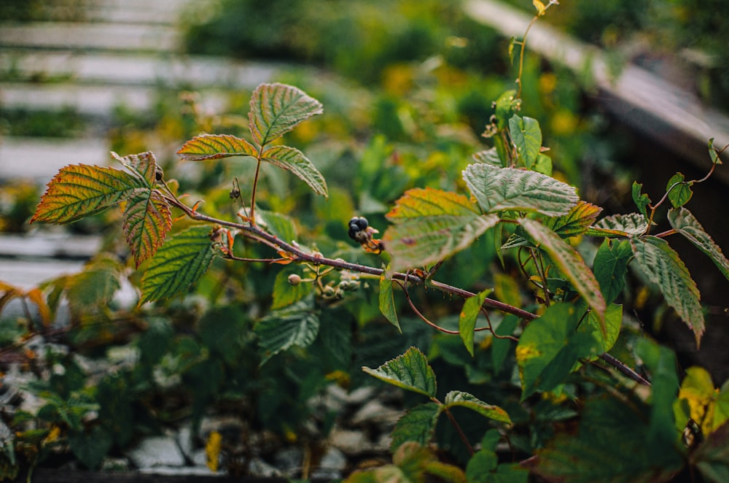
### depth from camera for the brown stem
I need it in m. Leave out the unit.
0.41

### Straight-line distance, the yellow-green leaf seen at column 84, row 192 to the brown stem seen at column 371, row 270, in m? Leave out the unit.
0.16

### How much does the yellow-green leaf seen at column 84, row 192 measure along its longest side, in m? Leave out the unit.
0.06

